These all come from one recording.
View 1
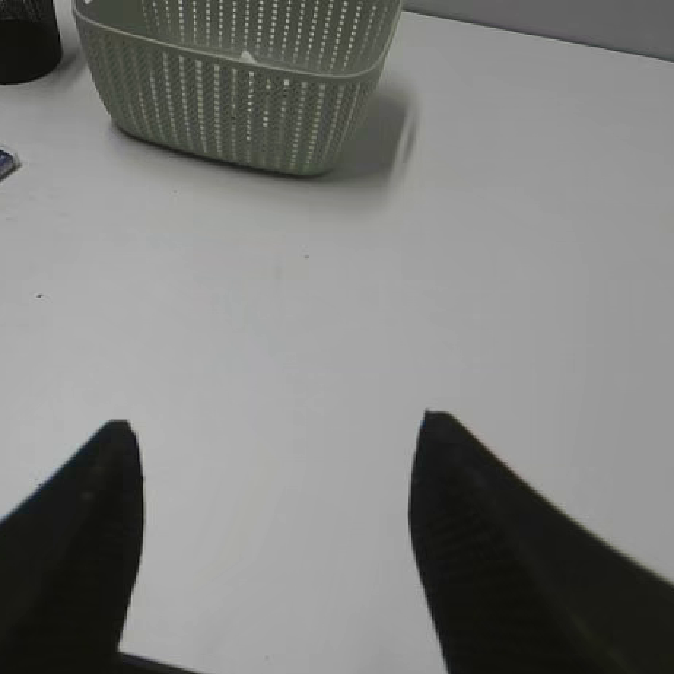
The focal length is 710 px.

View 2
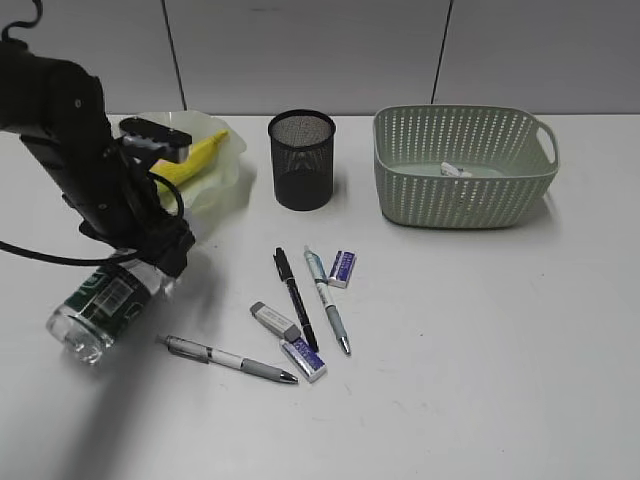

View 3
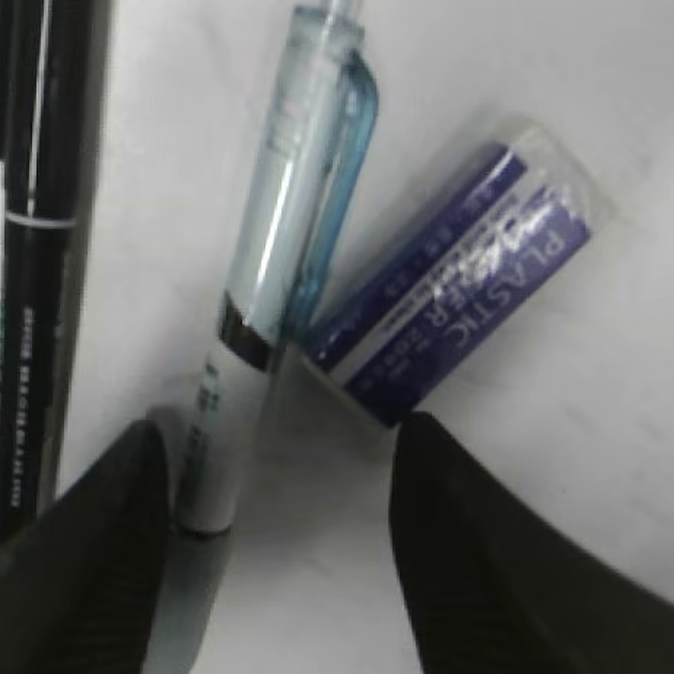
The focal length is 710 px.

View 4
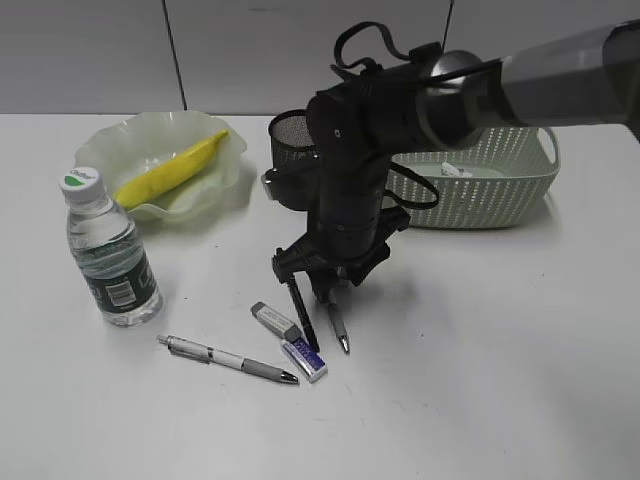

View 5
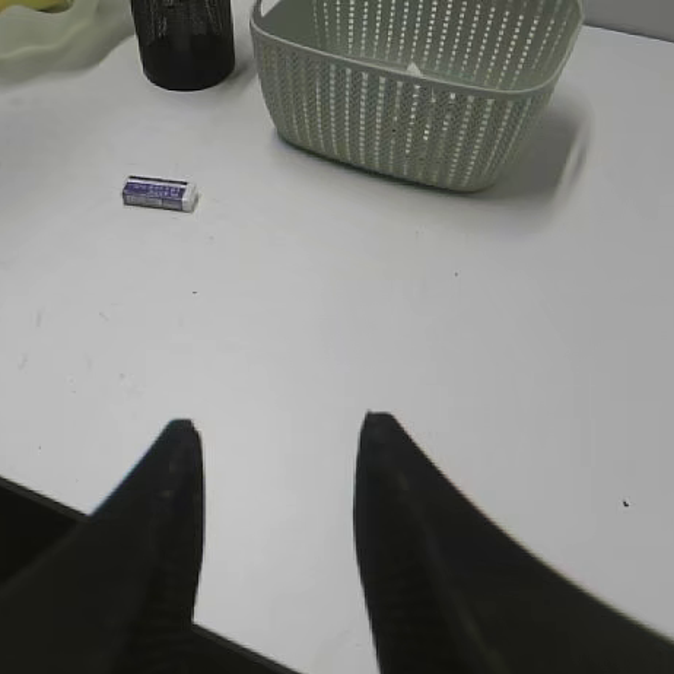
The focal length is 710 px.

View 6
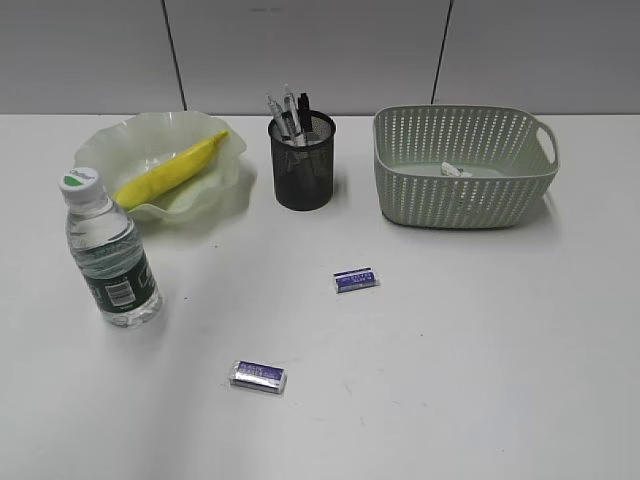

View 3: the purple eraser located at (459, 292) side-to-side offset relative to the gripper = right 1.0in
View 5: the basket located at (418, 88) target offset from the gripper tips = right 3.5in / up 0.9in / forward 13.7in
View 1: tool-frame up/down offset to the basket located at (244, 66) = up 1.4in
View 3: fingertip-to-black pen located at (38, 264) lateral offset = left 1.4in
